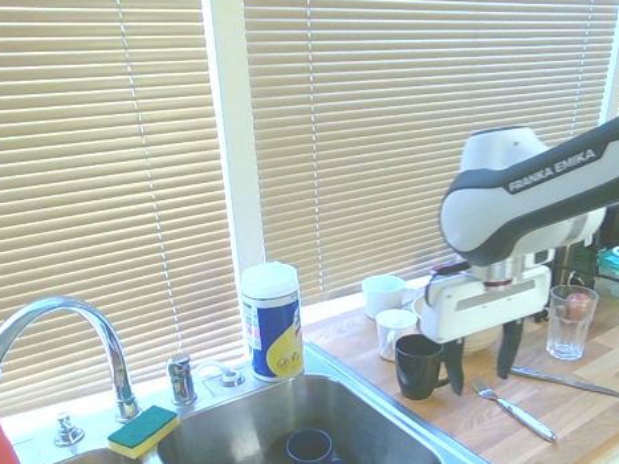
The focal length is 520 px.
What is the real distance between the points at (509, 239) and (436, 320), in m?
0.181
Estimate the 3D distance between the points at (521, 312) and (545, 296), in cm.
4.4
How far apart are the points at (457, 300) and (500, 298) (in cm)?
7.0
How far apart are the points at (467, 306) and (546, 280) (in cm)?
13.3
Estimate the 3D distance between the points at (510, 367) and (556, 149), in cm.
39.7
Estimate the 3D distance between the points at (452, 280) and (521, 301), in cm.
12.2
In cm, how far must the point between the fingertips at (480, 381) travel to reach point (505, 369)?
4.2
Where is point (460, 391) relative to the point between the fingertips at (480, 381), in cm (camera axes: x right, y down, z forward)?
-3.7, 1.1, -2.7
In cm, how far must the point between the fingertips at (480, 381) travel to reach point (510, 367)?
4.8
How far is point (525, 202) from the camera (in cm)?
46.7
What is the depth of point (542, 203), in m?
0.454
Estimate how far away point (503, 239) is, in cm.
49.9
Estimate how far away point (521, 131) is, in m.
0.593
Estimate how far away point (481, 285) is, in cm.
66.9
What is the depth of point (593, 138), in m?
0.409
